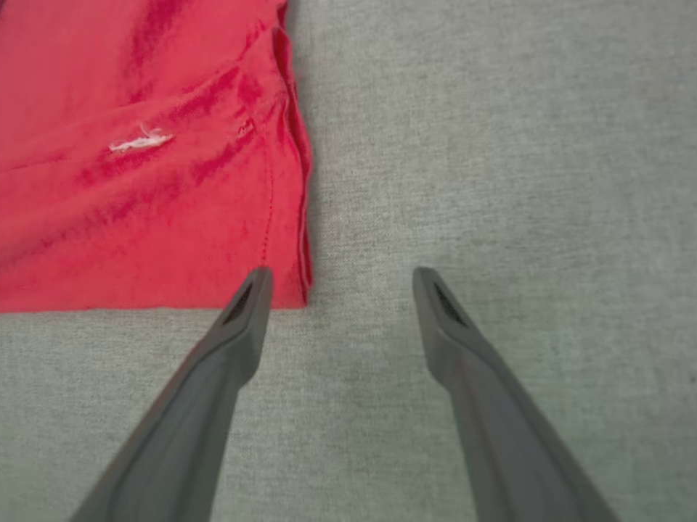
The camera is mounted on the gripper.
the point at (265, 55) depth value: 14.8 cm
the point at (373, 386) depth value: 12.8 cm
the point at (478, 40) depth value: 14.3 cm
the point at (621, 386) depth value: 11.6 cm
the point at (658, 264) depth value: 11.8 cm
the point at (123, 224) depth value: 15.3 cm
